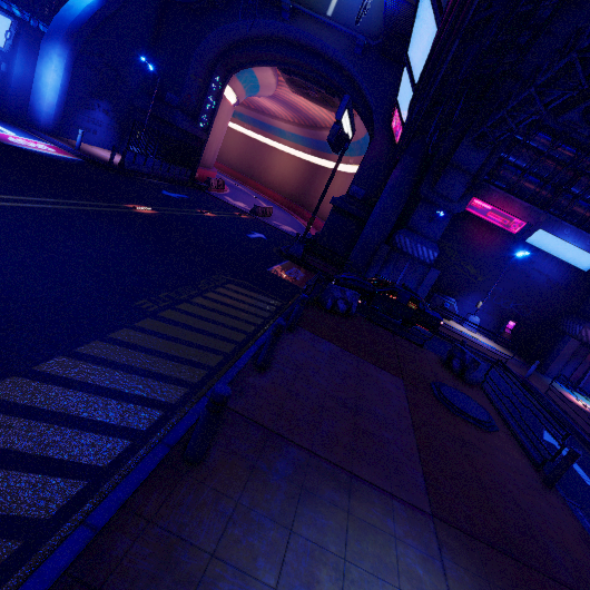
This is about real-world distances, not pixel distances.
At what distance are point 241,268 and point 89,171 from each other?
9.83 meters

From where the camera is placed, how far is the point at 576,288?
77.7ft

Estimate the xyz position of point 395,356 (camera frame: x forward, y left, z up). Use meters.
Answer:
(11.69, -3.39, -2.09)

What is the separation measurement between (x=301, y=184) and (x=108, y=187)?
41.1 m

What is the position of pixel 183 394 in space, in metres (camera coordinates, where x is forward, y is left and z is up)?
(5.71, 1.78, -1.61)

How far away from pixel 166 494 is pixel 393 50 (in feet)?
86.6

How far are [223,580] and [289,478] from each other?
5.40 feet

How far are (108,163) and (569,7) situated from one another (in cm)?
2167

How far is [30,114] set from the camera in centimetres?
2063

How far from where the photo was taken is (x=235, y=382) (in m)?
6.29

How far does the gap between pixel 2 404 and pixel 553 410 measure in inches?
739

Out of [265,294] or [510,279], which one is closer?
[265,294]

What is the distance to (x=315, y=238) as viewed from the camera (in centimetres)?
3114

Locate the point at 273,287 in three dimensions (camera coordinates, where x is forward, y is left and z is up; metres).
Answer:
(13.51, 0.79, 0.24)

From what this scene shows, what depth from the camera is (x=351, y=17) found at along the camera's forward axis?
2207cm

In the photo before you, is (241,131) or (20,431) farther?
(241,131)

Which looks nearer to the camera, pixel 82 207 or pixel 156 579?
pixel 156 579

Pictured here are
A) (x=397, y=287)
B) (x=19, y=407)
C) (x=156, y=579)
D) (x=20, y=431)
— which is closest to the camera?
(x=156, y=579)

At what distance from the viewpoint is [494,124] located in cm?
1690

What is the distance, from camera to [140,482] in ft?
12.4

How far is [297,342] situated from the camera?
919 centimetres

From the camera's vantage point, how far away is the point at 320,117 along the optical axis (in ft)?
144

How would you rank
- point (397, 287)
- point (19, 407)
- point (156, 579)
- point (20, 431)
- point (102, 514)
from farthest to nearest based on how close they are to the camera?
point (397, 287) → point (19, 407) → point (20, 431) → point (102, 514) → point (156, 579)
